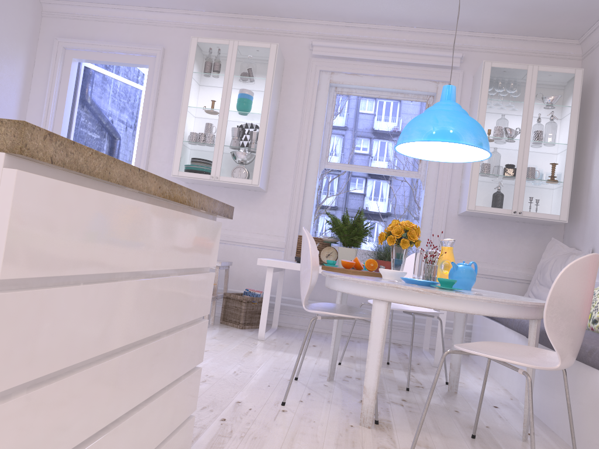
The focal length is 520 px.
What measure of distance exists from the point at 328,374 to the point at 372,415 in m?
0.75

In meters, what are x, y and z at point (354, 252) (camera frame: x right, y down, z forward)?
(0.45, 0.23, 4.28)

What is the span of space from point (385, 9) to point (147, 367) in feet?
13.8

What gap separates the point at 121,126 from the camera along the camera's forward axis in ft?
19.9

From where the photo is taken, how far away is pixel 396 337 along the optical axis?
475cm

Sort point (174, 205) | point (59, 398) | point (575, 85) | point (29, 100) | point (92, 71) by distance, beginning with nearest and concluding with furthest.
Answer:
point (59, 398) → point (174, 205) → point (575, 85) → point (29, 100) → point (92, 71)

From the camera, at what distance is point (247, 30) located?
511 cm

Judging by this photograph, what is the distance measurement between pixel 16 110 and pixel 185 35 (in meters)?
1.84

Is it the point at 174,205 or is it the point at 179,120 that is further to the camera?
the point at 179,120

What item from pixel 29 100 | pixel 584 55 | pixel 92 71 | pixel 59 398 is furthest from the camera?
pixel 92 71

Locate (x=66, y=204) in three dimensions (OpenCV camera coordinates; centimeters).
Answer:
(-36, -3, 81)

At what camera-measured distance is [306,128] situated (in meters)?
4.99

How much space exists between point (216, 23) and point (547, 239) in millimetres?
3764

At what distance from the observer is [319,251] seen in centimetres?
459

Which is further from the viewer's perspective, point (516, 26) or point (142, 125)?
point (142, 125)

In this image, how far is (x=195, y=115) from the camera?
4.71 metres

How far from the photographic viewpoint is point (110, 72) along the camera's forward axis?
5901 mm

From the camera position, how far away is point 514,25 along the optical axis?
457cm

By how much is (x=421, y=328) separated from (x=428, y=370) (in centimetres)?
114

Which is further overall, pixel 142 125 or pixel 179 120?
pixel 142 125

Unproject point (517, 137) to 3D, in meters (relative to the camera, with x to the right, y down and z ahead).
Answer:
(1.85, -0.74, 4.38)

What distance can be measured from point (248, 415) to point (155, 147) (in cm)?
356

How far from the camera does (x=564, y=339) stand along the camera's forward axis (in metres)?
1.74
